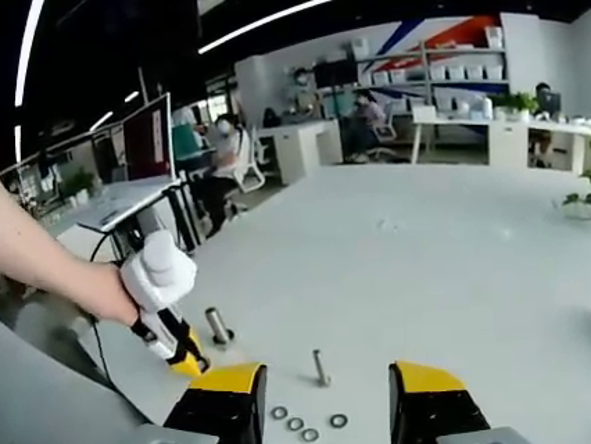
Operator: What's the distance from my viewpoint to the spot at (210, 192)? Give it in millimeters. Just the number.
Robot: 2994
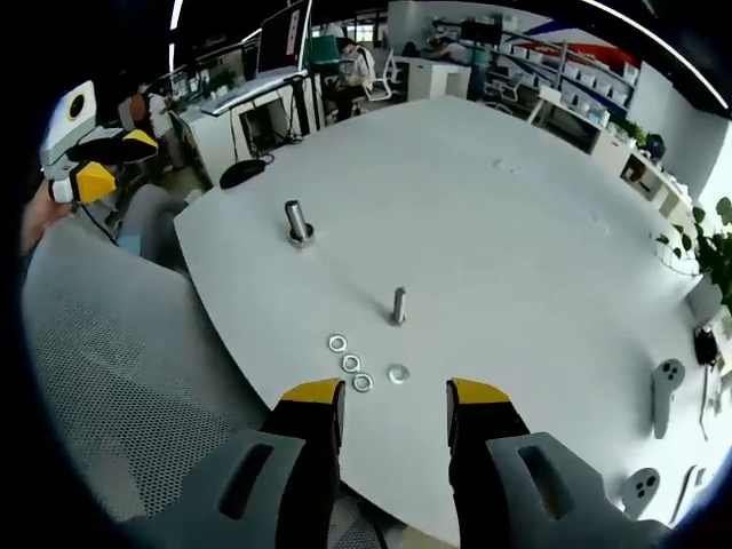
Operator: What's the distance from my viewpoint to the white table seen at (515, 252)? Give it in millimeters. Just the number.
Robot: 302
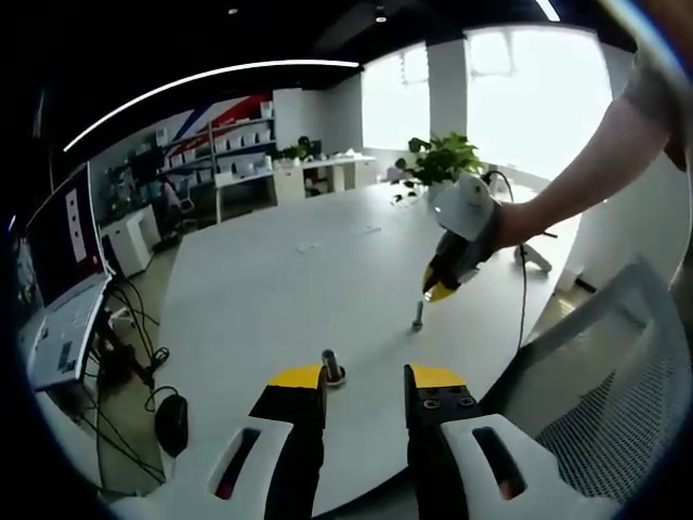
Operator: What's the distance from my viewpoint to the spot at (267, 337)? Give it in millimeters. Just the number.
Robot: 386
